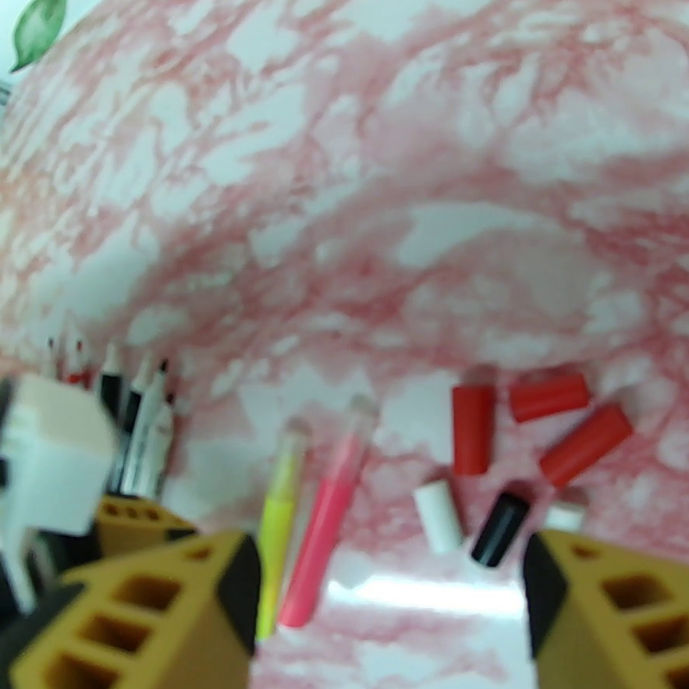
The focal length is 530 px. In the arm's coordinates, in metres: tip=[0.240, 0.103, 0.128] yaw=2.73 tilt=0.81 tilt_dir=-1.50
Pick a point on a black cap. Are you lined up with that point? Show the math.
Black cap: at (504, 521)
Going straight down, the gripper lands at: (534, 483)
Offset right in the picture ≈ -0.011 m
Offset up in the picture ≈ -0.015 m
Picture right, in the arm's axes = (cos(yaw), sin(yaw)) = (cos(2.73), sin(2.73)) = (-0.916, 0.400)
Picture up, in the arm's axes = (-sin(yaw), cos(yaw)) = (-0.400, -0.916)
Move = offset right × picture right + offset up × picture up = -0.011 × (-0.916, 0.400) + (-0.015) × (-0.400, -0.916) = (0.016, 0.009) m
Target = tip + move = (0.240, 0.103) + (0.016, 0.009) = (0.256, 0.112) m
Distance to move = √(0.016² + 0.009²) = 0.018 m
Lined up (within 0.02 m)? 0.018 < 0.02, so yes
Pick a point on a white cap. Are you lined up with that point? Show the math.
White cap: at (435, 504)
Going straight down, the gripper lands at: (534, 483)
Offset right in the picture ≈ -0.041 m
Offset up in the picture ≈ -0.008 m
Picture right, in the arm's axes = (cos(yaw), sin(yaw)) = (cos(2.73), sin(2.73)) = (-0.916, 0.400)
Picture up, in the arm's axes = (-sin(yaw), cos(yaw)) = (-0.400, -0.916)
Move = offset right × picture right + offset up × picture up = -0.041 × (-0.916, 0.400) + (-0.008) × (-0.400, -0.916) = (0.041, -0.009) m
Target = tip + move = (0.240, 0.103) + (0.041, -0.009) = (0.281, 0.094) m
Distance to move = √(0.041² + (-0.009)²) = 0.042 m
Lined up (within 0.02 m)? 0.042 ≥ 0.02, so no
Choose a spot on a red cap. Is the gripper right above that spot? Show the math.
Red cap: at (605, 429)
Going straight down, the gripper lands at: (534, 483)
Offset right in the picture ≈ 0.031 m
Offset up in the picture ≈ 0.021 m
Picture right, in the arm's axes = (cos(yaw), sin(yaw)) = (cos(2.73), sin(2.73)) = (-0.916, 0.400)
Picture up, in the arm's axes = (-sin(yaw), cos(yaw)) = (-0.400, -0.916)
Move = offset right × picture right + offset up × picture up = 0.031 × (-0.916, 0.400) + 0.021 × (-0.400, -0.916) = (-0.037, -0.007) m
Target = tip + move = (0.240, 0.103) + (-0.037, -0.007) = (0.203, 0.096) m
Distance to move = √((-0.037)² + (-0.007)²) = 0.038 m
Lined up (within 0.02 m)? 0.038 ≥ 0.02, so no
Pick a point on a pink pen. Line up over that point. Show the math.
Pink pen: at (334, 496)
Going straight down, the gripper lands at: (534, 483)
Offset right in the picture ≈ -0.091 m
Offset up in the picture ≈ -0.008 m
Picture right, in the arm's axes = (cos(yaw), sin(yaw)) = (cos(2.73), sin(2.73)) = (-0.916, 0.400)
Picture up, in the arm's axes = (-sin(yaw), cos(yaw)) = (-0.400, -0.916)
Move = offset right × picture right + offset up × picture up = -0.091 × (-0.916, 0.400) + (-0.008) × (-0.400, -0.916) = (0.087, -0.029) m
Target = tip + move = (0.240, 0.103) + (0.087, -0.029) = (0.327, 0.074) m
Distance to move = √(0.087² + (-0.029)²) = 0.092 m
Lined up already (within 0.02 m)? 0.092 ≥ 0.02, so no
